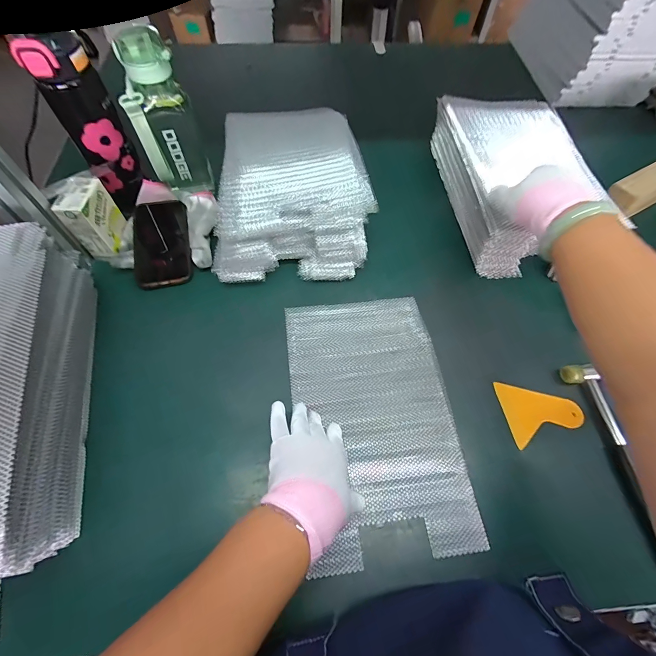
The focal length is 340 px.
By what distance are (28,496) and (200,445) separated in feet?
0.567

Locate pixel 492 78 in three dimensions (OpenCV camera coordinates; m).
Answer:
(0.454, -0.686, 0.925)

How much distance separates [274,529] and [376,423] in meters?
0.195

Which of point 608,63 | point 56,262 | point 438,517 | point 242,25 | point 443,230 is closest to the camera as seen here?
point 438,517

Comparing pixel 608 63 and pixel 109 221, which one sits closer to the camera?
pixel 109 221

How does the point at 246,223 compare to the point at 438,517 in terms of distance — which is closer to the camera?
the point at 438,517

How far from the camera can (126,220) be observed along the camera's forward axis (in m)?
0.543

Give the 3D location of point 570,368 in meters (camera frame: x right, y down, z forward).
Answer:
(0.323, 0.054, 0.448)

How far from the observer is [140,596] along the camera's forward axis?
38.1 centimetres

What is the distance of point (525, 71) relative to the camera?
874 mm

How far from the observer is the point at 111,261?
509mm

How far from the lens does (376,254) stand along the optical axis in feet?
2.031

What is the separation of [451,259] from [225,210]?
0.373 meters

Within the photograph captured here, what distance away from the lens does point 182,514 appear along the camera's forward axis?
1.337ft

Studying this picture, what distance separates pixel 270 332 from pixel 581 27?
2.971 feet

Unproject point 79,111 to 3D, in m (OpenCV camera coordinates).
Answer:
(-0.334, -0.292, 0.453)

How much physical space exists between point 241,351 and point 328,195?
26.6 cm

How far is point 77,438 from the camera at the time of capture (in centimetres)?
39.9

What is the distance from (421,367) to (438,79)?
94.5 cm

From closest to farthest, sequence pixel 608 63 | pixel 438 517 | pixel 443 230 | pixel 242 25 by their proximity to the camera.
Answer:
pixel 438 517
pixel 443 230
pixel 608 63
pixel 242 25

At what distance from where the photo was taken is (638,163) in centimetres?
74.2

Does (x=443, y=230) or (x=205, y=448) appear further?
(x=443, y=230)

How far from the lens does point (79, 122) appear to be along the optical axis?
45.9 centimetres
